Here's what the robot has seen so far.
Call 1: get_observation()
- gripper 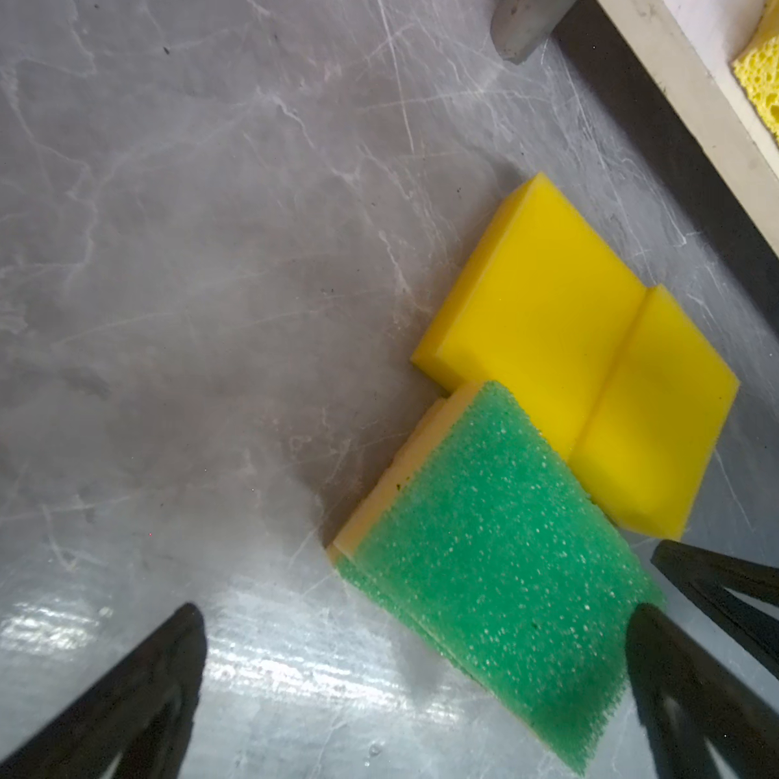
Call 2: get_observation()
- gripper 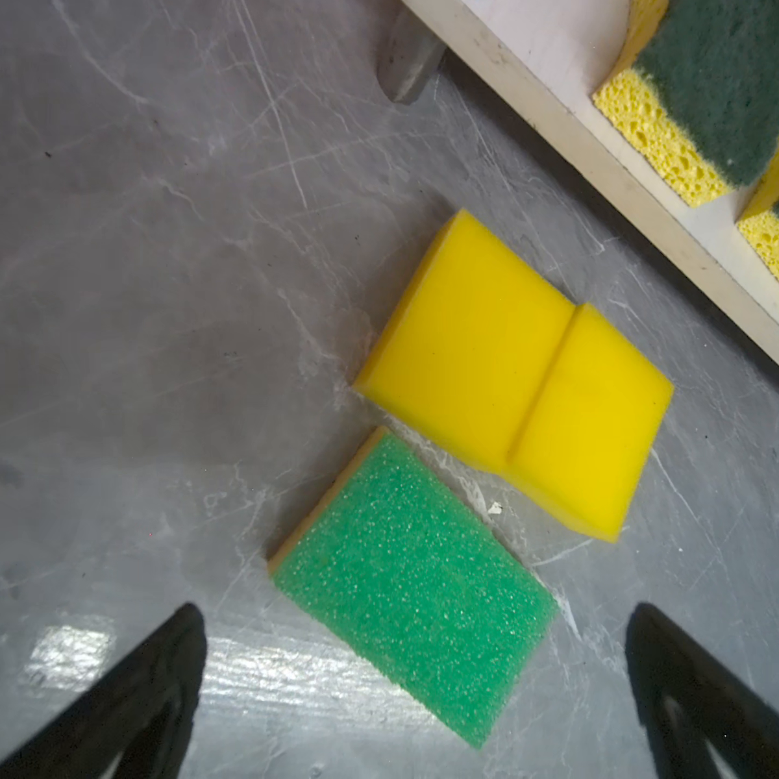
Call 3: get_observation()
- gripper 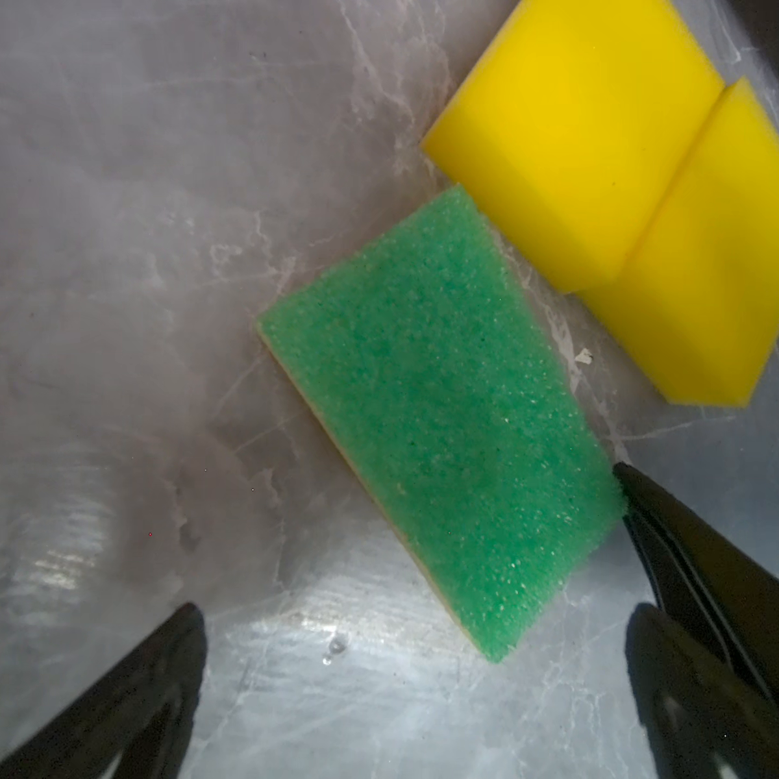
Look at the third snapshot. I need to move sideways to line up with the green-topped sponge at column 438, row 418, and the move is 6 millimeters to the right.
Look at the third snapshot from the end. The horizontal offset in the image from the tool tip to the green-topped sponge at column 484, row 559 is 22 millimeters to the right.
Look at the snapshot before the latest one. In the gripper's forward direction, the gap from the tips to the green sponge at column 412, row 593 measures 61 millimeters.
